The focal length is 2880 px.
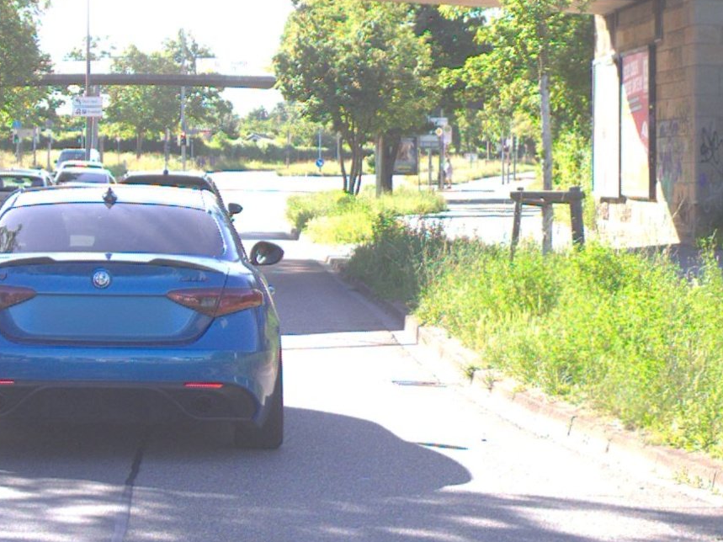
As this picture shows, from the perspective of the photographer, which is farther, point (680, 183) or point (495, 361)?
point (680, 183)

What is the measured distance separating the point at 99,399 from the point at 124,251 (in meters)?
0.73

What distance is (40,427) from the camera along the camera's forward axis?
1408 centimetres

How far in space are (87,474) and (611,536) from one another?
9.99 feet

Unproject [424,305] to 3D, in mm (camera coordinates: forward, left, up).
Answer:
(29921, -648, -360)

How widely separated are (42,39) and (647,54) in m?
25.5

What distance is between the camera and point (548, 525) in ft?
41.5

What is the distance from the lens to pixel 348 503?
13.2 m

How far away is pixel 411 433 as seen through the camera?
17268mm

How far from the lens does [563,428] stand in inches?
708

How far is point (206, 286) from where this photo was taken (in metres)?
14.0

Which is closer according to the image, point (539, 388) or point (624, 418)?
point (624, 418)

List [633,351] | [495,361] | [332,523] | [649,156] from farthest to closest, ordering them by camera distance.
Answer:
[649,156]
[495,361]
[633,351]
[332,523]

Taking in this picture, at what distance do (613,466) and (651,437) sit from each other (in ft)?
1.68

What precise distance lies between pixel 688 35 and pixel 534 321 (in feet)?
101

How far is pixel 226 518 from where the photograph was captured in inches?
496

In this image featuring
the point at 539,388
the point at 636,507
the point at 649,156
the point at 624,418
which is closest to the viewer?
the point at 636,507

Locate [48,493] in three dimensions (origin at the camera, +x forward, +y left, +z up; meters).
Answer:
(13.35, 1.45, -1.03)

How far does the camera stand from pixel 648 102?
2188 inches

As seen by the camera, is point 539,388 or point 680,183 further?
point 680,183

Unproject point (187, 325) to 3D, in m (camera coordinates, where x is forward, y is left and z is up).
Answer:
(14.05, 0.85, -0.26)

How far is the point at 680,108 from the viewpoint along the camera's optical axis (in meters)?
51.4

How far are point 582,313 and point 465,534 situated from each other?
9831 mm
